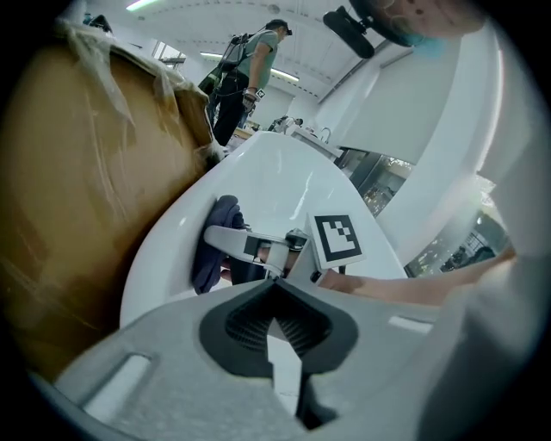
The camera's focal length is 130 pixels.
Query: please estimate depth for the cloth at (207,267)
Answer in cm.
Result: 14.6
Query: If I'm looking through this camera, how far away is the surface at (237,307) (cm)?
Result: 6.4
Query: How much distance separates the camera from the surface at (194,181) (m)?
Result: 0.205
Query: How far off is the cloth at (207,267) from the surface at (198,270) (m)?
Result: 0.015
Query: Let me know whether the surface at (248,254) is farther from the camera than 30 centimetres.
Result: no
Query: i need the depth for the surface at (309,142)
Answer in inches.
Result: 43.5
